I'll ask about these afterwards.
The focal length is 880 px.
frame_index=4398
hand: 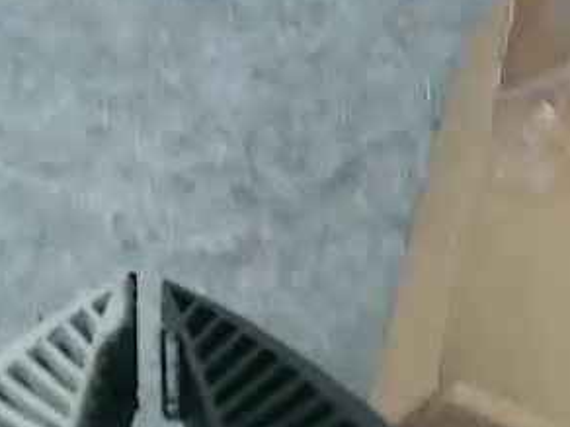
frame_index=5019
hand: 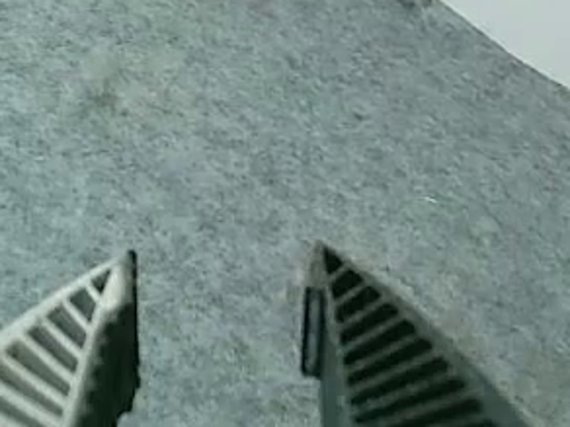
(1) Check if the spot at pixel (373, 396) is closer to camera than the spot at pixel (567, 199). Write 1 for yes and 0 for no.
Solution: 1
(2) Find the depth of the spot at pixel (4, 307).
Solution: Somewhere near 9.5 inches.
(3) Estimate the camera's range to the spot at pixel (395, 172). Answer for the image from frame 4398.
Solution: Roughly 10.7 inches.
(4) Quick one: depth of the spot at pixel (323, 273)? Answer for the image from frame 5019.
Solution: 5.1 inches.
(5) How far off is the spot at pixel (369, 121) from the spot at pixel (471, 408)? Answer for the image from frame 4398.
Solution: Best guess: 4.9 inches.
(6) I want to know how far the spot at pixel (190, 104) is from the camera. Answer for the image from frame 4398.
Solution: It's roughly 10.4 inches from the lens.
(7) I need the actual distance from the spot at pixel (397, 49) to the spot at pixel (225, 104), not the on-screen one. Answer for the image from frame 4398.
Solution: 2.7 inches or so.
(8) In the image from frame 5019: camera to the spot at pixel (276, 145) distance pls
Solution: About 13.2 inches from the camera.
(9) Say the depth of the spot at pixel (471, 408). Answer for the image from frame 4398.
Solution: Roughly 6.8 inches.
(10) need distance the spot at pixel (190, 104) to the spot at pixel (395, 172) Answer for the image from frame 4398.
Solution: The distance is about 2.6 inches.
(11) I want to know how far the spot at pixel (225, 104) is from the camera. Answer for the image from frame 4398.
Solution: About 10.6 inches.
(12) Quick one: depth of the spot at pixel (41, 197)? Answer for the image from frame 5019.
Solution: Looks like 10.8 inches.
